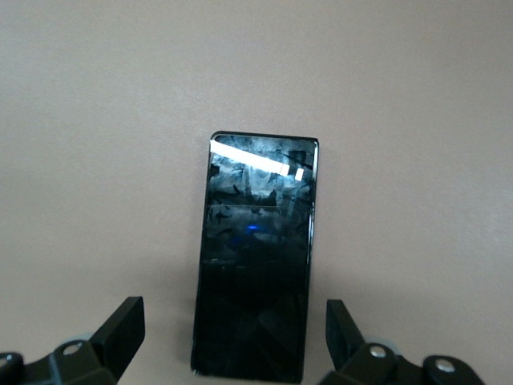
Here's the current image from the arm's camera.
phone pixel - (256, 257)
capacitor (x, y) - can't see any capacitor
